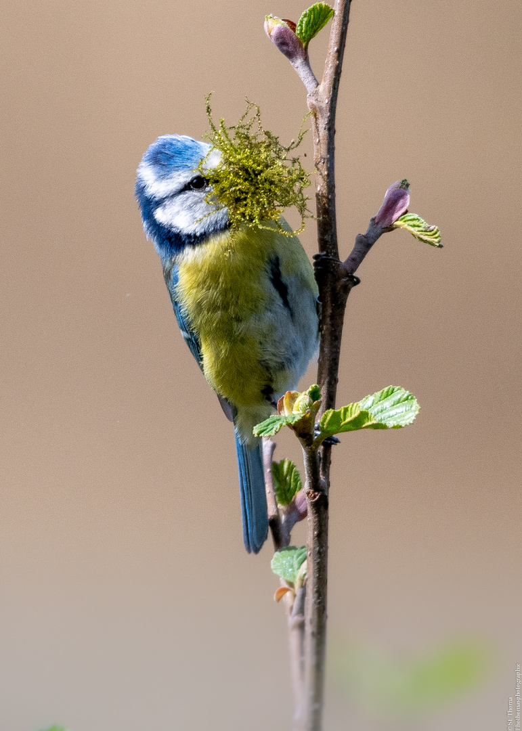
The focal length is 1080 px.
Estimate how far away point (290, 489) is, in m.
0.207
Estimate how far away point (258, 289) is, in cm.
28.6
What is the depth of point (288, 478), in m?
0.207
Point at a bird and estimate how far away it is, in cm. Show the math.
Position in the image: (231, 301)
Opposite edges: (182, 135), (264, 541)
Span in pixels = sqrt((264 - 182)^2 + (541 - 135)^2) = 414 px
True span: about 11.3 cm
Depth = focal length * true span / span in pixels = 1080 * 11.3 / 414 = 29.5 cm
